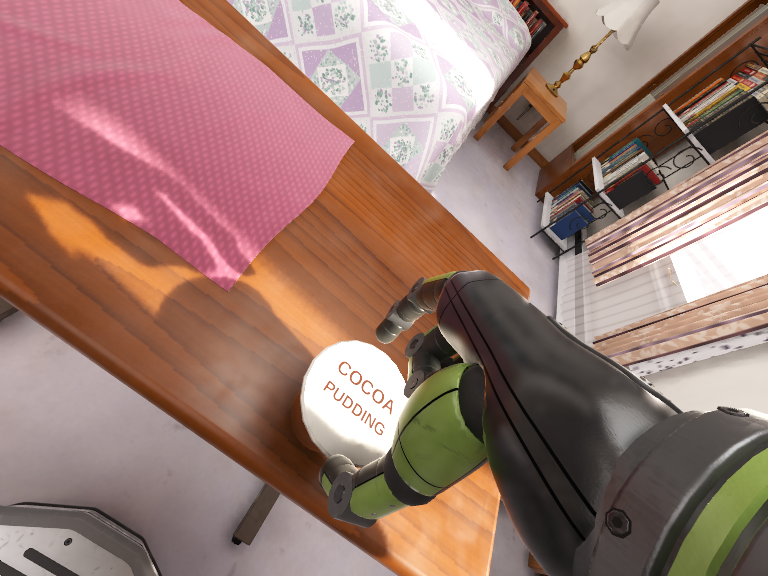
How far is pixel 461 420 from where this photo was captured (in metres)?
0.092

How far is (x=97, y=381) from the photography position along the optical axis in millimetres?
737

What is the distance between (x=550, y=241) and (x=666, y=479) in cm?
283.0

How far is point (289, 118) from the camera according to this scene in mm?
357

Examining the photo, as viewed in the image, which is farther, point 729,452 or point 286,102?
point 286,102

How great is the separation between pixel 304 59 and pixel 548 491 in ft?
4.862

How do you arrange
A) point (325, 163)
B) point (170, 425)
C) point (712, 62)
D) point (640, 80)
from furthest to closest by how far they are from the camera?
point (640, 80) → point (712, 62) → point (170, 425) → point (325, 163)

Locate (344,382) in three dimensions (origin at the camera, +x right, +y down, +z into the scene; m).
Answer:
(-0.023, 0.055, 0.190)

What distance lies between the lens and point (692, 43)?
2402 millimetres

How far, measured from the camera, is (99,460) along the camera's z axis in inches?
26.84

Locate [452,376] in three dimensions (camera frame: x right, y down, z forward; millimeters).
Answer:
(21, 27, 98)

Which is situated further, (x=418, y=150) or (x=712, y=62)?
(x=712, y=62)

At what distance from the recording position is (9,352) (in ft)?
2.241

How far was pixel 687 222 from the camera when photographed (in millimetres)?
1585

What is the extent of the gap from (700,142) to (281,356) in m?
2.452

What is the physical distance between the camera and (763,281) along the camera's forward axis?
3.596ft

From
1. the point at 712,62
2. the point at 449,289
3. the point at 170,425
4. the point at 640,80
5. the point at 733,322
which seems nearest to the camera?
the point at 449,289

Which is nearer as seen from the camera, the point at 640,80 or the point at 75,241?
the point at 75,241

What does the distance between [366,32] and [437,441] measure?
1.349m

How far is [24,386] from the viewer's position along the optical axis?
2.206ft

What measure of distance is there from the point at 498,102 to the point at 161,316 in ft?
11.908

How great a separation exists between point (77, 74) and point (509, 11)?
2.800 m

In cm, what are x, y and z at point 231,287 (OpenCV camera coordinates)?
(-11.0, 0.0, 23.6)
